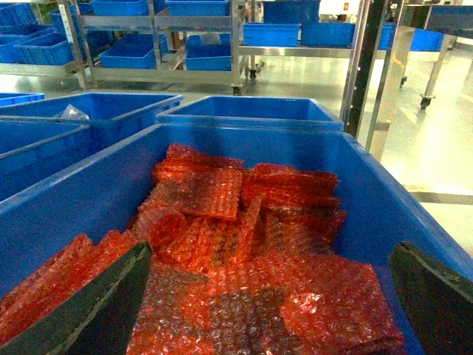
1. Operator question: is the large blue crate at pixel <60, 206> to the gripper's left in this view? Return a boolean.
true
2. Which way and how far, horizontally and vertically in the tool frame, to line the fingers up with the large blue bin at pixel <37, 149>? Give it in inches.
To line the gripper up with the large blue bin at pixel <37, 149> in its own frame, it should move 12.1 in to the left and 4.0 in down.
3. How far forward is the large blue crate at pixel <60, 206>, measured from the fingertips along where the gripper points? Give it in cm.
16.0 cm along the approach axis.
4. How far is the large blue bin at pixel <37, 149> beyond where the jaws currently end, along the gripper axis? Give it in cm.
Around 31.2 cm to go.
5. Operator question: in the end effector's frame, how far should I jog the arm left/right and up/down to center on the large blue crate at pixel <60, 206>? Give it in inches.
To line the gripper up with the large blue crate at pixel <60, 206> in its own frame, it should move 7.4 in to the left and 3.7 in down.
